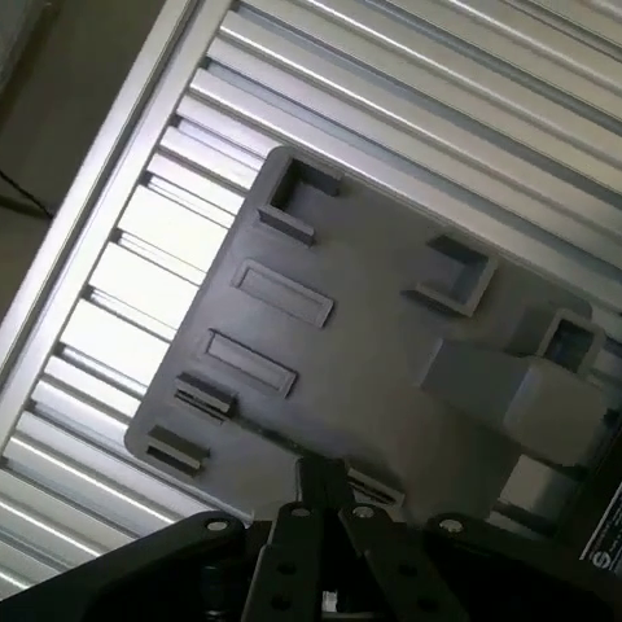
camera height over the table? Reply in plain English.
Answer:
The lens's height over the table is 31.2 centimetres.
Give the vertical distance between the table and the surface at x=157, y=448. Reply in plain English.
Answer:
The surface at x=157, y=448 is 2.6 centimetres above the table.
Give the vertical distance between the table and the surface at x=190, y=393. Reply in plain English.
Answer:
Relative to the table, the height of the surface at x=190, y=393 is 3.2 centimetres.
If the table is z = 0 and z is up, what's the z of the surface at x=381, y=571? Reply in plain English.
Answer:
The surface at x=381, y=571 is 23.0 centimetres above the table.
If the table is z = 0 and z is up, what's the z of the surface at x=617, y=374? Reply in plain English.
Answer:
Relative to the table, the height of the surface at x=617, y=374 is 0.0 centimetres.
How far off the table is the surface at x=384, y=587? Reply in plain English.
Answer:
Measured up from the table, the surface at x=384, y=587 is at 23.4 centimetres.
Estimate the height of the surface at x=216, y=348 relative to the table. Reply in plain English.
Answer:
Relative to the table, the height of the surface at x=216, y=348 is 1.7 centimetres.
